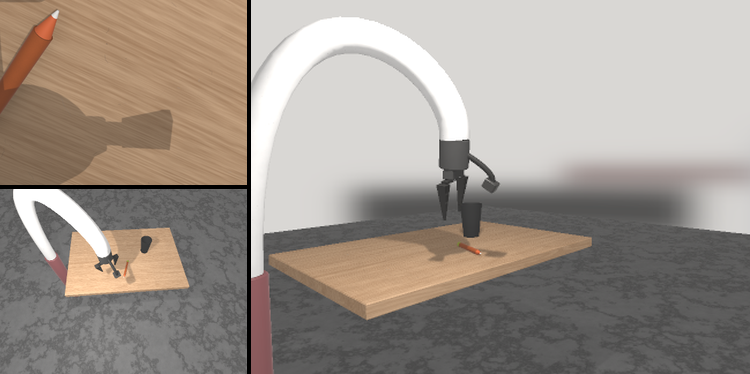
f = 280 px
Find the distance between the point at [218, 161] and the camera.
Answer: About 23.9 centimeters.
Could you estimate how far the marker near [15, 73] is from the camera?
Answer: About 21.2 centimeters.
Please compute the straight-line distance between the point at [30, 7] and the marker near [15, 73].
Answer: About 4.9 centimeters.
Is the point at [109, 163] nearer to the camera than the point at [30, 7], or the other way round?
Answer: The point at [30, 7].
